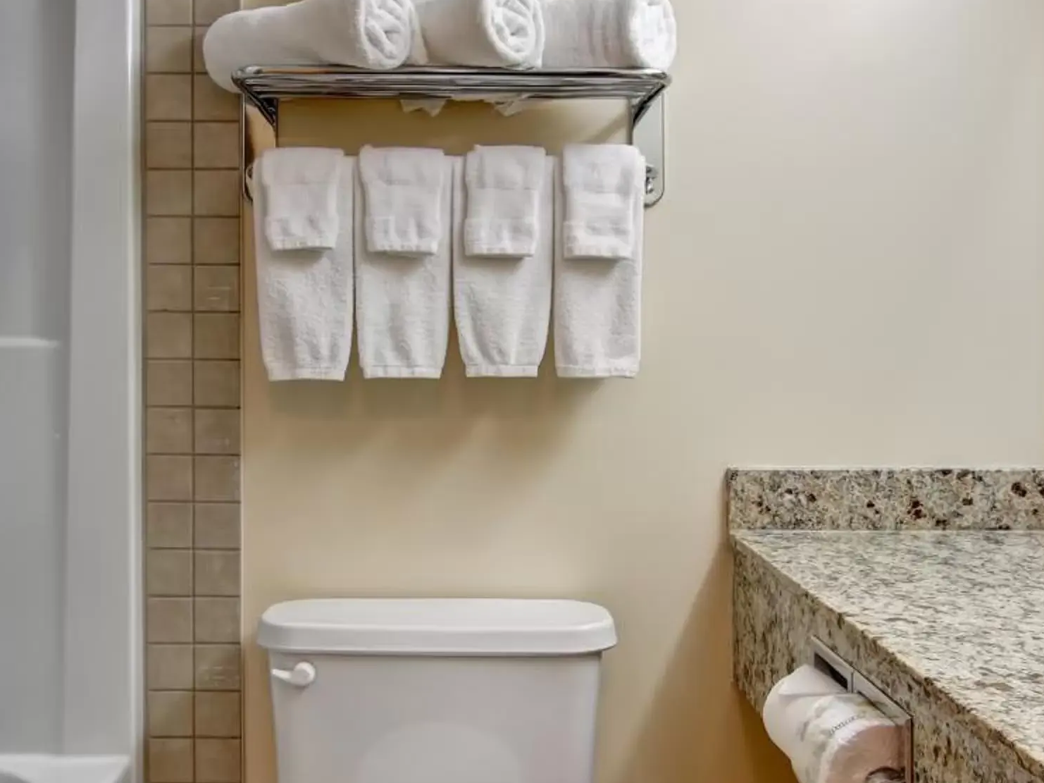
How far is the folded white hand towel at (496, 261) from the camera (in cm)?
148.2
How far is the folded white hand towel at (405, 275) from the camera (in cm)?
147.9
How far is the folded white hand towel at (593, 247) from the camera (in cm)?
148.3
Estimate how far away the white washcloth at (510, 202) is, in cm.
146.3
